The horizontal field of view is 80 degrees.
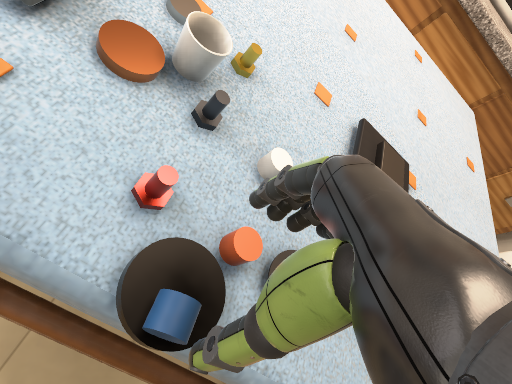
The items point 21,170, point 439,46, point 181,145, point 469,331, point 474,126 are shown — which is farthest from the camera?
point 439,46

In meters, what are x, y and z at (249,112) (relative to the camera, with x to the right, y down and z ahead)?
(-0.009, -0.106, 0.406)

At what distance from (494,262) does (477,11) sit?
1.751 meters

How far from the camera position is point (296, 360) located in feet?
1.034

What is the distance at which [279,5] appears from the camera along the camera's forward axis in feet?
1.823

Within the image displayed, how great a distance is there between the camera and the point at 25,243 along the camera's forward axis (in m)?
0.221

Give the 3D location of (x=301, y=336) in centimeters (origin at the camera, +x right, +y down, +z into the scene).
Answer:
(1.5, 4.9, 10.4)

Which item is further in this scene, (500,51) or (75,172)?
(500,51)

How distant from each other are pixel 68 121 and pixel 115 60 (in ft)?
0.258

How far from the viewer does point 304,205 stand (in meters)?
0.222

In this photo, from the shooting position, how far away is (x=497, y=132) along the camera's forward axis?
1.755m

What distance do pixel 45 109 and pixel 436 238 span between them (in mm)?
298

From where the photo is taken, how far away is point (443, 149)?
799mm

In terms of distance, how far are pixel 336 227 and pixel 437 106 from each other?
0.975 metres

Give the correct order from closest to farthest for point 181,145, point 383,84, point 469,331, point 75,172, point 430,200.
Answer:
point 469,331, point 75,172, point 181,145, point 430,200, point 383,84

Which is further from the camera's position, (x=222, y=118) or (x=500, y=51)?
(x=500, y=51)

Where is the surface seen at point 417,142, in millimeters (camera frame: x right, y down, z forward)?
(376, -115, 712)

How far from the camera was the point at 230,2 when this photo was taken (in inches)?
18.47

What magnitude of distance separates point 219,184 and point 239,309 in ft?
0.429

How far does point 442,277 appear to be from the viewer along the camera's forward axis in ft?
0.229

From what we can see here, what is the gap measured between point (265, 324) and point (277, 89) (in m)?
0.406

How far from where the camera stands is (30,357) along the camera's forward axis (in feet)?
2.495

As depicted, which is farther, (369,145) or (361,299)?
(369,145)
